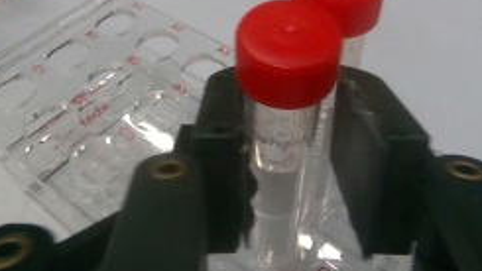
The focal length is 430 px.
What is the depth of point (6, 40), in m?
0.277
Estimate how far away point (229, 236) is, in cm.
7.9
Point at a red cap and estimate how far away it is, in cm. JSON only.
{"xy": [288, 36], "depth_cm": 7.0}
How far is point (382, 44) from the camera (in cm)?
26.6
